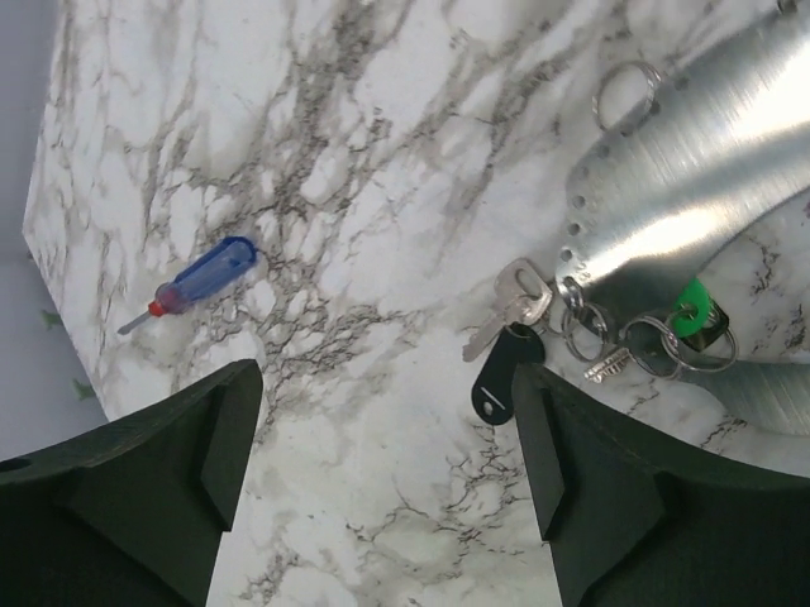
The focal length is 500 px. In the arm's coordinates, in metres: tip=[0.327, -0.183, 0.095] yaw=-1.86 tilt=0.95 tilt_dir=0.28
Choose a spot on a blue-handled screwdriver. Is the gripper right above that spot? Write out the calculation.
Blue-handled screwdriver: pixel (232, 258)
Going straight down, the gripper lands at: (498, 338)
Gap right in the image ≈ -0.169 m
Gap up in the image ≈ 0.031 m
Image right, in the arm's axes = (cos(yaw), sin(yaw)) = (cos(-1.86), sin(-1.86)) = (-0.285, -0.958)
Image up, in the arm's axes = (-sin(yaw), cos(yaw)) = (0.958, -0.285)
Move = gap right · image right + gap up · image up = -0.169 · (-0.285, -0.958) + 0.031 · (0.958, -0.285) = (0.078, 0.153) m
New position = tip + move = (0.327, -0.183) + (0.078, 0.153) = (0.405, -0.030) m
Length of the move = √(0.078² + 0.153²) = 0.172 m
Lined up (within 0.02 m)? 0.172 ≥ 0.02, so no
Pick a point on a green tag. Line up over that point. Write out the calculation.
Green tag: pixel (696, 297)
Going straight down, the gripper lands at: (498, 338)
Gap right in the image ≈ 0.071 m
Gap up in the image ≈ 0.020 m
Image right, in the arm's axes = (cos(yaw), sin(yaw)) = (cos(-1.86), sin(-1.86)) = (-0.285, -0.958)
Image up, in the arm's axes = (-sin(yaw), cos(yaw)) = (0.958, -0.285)
Move = gap right · image right + gap up · image up = 0.071 · (-0.285, -0.958) + 0.020 · (0.958, -0.285) = (-0.001, -0.074) m
New position = tip + move = (0.327, -0.183) + (-0.001, -0.074) = (0.326, -0.257) m
Length of the move = √((-0.001)² + (-0.074)²) = 0.074 m
Lined up already (within 0.02 m)? 0.074 ≥ 0.02, so no
